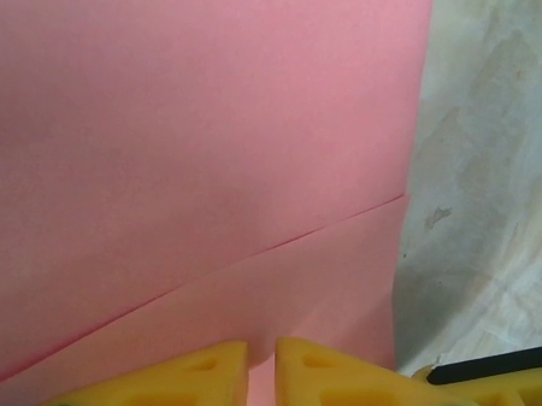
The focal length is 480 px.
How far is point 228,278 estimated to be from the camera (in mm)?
82

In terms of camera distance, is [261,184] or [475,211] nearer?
[261,184]

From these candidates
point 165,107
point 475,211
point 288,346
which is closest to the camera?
point 165,107

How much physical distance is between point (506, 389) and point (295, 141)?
0.226ft

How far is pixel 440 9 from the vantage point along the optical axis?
0.100 meters

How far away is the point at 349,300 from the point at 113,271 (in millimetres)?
65

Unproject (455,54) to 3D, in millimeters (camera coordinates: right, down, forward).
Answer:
(43, -35, 111)

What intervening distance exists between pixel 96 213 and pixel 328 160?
45mm

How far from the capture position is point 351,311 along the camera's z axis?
117 millimetres

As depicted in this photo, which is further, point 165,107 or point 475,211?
point 475,211

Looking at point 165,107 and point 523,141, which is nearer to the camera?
point 165,107

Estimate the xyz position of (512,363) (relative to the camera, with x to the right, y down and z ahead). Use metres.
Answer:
(0.055, 0.036, 0.110)

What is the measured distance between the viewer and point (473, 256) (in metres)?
0.165

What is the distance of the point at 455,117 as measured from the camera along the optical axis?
0.401 feet

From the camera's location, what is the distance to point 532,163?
17.6cm

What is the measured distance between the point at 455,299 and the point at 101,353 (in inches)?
5.29

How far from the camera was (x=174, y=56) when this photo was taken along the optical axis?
2.35 inches

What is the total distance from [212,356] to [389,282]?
0.062 m

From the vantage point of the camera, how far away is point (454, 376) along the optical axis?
110 mm

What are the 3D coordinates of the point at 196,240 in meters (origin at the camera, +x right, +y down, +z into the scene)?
(-0.012, 0.006, 0.074)

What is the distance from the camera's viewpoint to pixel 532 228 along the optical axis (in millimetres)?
205

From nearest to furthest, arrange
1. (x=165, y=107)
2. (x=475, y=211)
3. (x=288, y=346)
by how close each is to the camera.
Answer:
(x=165, y=107) → (x=288, y=346) → (x=475, y=211)

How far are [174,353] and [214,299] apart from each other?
1.1 cm
